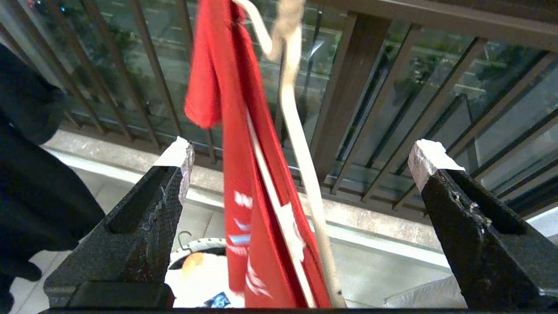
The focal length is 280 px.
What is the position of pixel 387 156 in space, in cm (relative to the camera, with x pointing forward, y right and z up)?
(95.2, 36.4, 1.0)

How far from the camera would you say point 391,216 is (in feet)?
3.798

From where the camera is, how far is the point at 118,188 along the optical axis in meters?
1.484

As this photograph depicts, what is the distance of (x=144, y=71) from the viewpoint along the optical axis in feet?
2.908

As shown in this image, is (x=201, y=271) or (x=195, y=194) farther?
(x=195, y=194)

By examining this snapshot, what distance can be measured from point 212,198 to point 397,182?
843mm

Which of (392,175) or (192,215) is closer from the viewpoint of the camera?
(392,175)

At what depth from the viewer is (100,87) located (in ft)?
3.236

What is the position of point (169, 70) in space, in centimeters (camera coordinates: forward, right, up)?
(85.6, -33.8, 27.1)

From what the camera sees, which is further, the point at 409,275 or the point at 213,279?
the point at 409,275

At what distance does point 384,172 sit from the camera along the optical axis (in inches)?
39.42

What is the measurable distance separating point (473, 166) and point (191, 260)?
0.969 metres

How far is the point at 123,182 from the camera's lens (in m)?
1.465

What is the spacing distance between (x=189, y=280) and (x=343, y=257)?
73.1cm

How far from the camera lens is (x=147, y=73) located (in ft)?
2.921

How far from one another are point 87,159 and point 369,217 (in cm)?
127.4

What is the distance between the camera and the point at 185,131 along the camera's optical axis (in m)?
1.116

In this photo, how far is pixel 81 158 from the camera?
4.180 ft

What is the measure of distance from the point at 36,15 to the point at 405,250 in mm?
1581

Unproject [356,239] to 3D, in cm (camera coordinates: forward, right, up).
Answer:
(132.5, 36.1, -37.5)

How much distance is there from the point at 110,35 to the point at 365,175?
956mm
